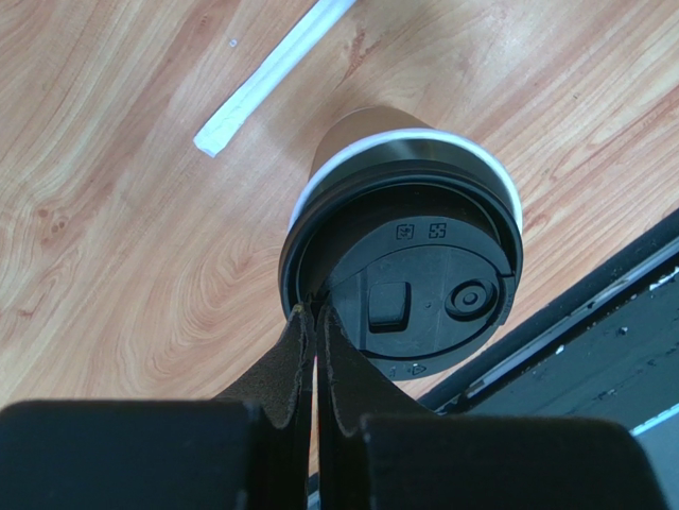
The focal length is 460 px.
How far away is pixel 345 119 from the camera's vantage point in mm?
228

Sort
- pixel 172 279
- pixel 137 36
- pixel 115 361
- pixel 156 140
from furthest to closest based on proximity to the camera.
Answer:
pixel 115 361
pixel 172 279
pixel 156 140
pixel 137 36

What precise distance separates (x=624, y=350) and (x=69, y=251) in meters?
0.380

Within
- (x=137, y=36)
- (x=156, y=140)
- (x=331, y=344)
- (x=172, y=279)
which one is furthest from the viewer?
(x=172, y=279)

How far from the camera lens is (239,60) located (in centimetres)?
22.1

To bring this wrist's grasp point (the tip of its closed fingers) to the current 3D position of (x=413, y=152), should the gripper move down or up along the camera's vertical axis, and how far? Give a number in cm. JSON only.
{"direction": "up", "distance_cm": 5.3}

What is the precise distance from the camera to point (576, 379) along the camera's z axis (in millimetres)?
348

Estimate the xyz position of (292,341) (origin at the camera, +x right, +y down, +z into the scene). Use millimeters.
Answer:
(-11, 20, 107)

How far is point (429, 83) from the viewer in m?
0.233

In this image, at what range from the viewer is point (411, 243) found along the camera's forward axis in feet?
0.469

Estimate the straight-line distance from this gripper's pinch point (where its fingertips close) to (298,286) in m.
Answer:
0.016

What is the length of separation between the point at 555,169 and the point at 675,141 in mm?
66

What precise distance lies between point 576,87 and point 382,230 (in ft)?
0.551

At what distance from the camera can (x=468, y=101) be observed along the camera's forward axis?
240mm

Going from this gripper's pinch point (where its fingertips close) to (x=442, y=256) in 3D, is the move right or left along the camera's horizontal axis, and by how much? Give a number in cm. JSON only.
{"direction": "right", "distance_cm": 4.0}

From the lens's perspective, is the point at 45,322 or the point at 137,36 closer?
the point at 137,36

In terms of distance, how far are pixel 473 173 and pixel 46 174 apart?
0.734 ft

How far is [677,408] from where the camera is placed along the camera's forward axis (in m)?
0.369

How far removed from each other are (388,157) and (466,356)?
7.9cm

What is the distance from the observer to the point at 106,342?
0.304 m

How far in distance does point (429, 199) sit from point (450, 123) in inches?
4.60

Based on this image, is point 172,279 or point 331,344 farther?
point 172,279

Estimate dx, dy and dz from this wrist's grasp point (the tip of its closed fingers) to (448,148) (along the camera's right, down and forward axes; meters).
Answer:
(0.043, -0.055, 0.003)

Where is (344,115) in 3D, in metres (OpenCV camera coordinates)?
(0.002, -0.072, 0.237)

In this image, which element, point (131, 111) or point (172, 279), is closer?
point (131, 111)

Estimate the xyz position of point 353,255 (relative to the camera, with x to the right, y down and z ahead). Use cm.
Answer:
(0.4, 0.0, 14.3)

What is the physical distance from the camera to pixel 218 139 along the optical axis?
0.237 m
